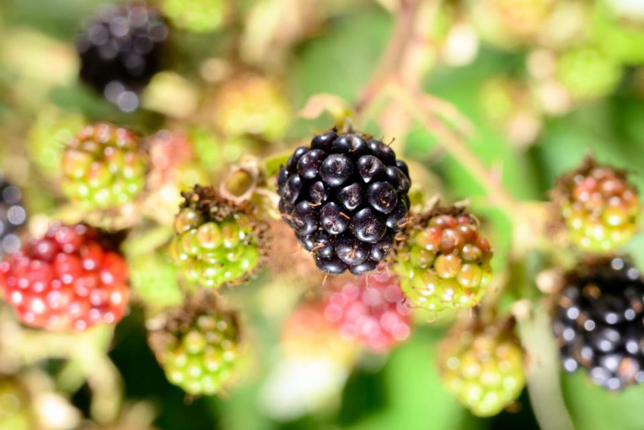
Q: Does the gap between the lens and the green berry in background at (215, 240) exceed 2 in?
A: Yes
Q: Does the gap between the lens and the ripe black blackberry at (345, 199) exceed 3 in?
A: Yes
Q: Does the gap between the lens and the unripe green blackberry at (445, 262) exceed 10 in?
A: No
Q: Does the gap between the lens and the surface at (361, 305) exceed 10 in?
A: No
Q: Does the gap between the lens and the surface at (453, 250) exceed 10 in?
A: No
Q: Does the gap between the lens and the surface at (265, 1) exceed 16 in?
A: No
